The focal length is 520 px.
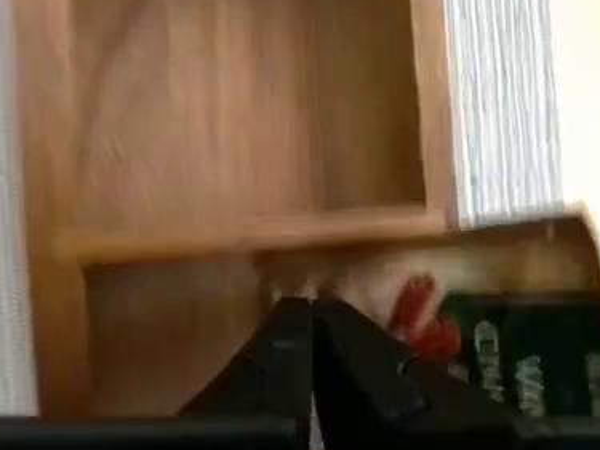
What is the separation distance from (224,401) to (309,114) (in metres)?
0.09

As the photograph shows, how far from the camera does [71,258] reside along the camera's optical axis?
0.09 meters

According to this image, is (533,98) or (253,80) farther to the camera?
(533,98)

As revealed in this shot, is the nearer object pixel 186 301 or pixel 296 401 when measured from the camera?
pixel 296 401

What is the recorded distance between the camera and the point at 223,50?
0.413 feet

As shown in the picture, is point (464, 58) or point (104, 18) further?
point (464, 58)

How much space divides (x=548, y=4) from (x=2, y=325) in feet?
0.64

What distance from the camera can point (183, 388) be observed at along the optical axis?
0.388 feet

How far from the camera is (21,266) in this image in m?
0.11

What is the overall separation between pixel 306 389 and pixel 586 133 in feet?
0.56

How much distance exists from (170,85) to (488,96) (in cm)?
10.4

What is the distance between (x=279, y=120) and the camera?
0.430 ft

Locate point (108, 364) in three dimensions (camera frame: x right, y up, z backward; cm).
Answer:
(-4.3, -3.1, -11.2)

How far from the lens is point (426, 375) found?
0.07 meters

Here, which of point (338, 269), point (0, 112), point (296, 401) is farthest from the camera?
point (338, 269)

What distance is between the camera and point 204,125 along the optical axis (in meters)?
0.12

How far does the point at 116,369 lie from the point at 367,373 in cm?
6.6

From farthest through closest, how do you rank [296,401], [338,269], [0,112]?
[338,269], [0,112], [296,401]

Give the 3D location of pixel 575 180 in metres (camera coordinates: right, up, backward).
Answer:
(0.097, 0.016, -0.189)

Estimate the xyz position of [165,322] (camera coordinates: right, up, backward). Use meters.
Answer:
(-0.031, -0.022, -0.117)

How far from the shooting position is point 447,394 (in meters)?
0.07

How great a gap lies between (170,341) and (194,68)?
0.07 meters

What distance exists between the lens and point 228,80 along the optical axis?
0.414 feet
